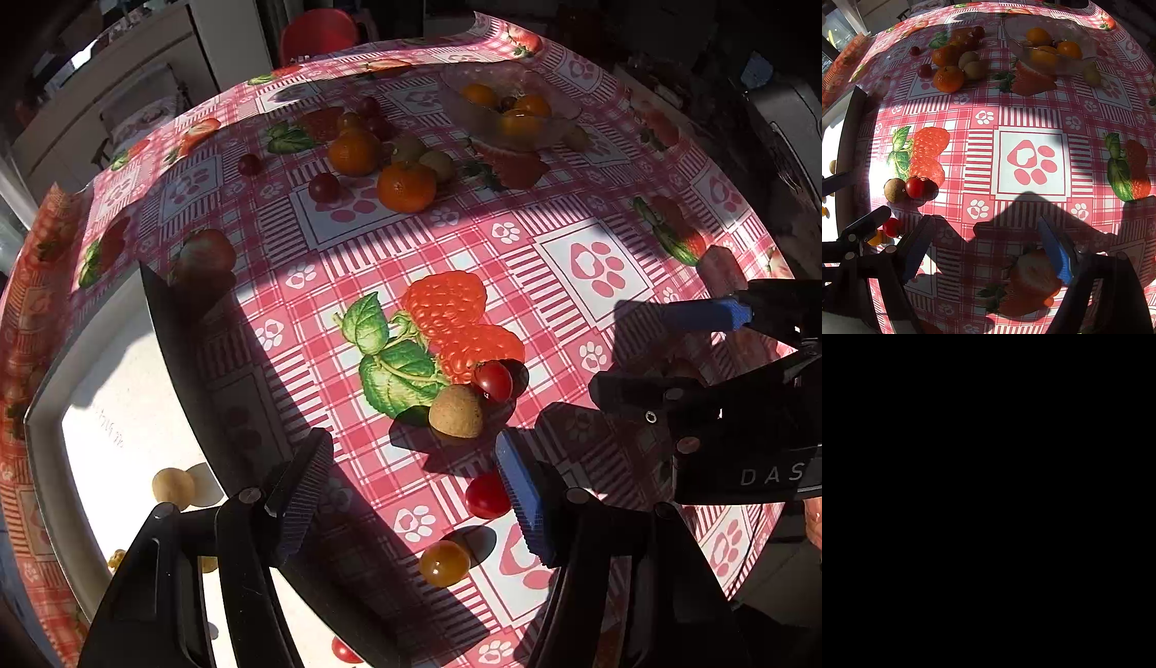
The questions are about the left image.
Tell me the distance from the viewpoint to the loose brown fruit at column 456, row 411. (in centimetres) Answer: I'd say 12.8 cm.
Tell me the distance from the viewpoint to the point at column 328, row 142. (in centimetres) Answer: I'd say 22.4 cm.
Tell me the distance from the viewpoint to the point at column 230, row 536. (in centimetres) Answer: I'd say 5.6 cm.
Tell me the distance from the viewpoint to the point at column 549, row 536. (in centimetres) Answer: I'd say 6.4 cm.
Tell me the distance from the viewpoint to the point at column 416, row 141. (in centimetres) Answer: I'd say 19.1 cm.
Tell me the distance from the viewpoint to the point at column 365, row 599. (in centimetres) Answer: I'd say 12.0 cm.
